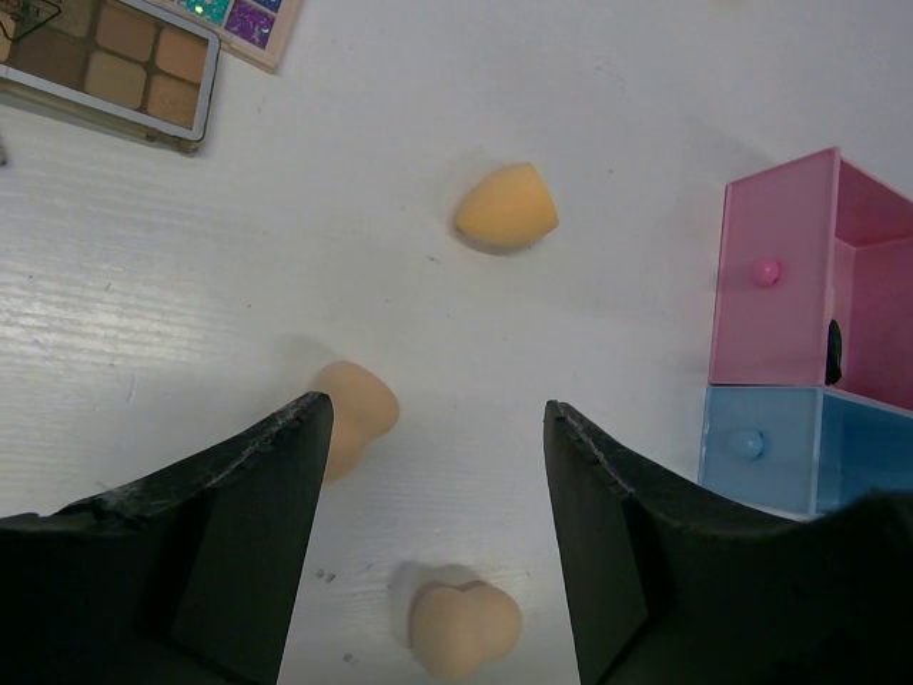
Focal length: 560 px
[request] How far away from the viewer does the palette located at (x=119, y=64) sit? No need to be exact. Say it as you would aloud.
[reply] Two hundred sixteen millimetres
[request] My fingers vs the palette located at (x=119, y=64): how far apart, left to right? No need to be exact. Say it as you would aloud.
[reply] Left: one hundred twenty-six millimetres
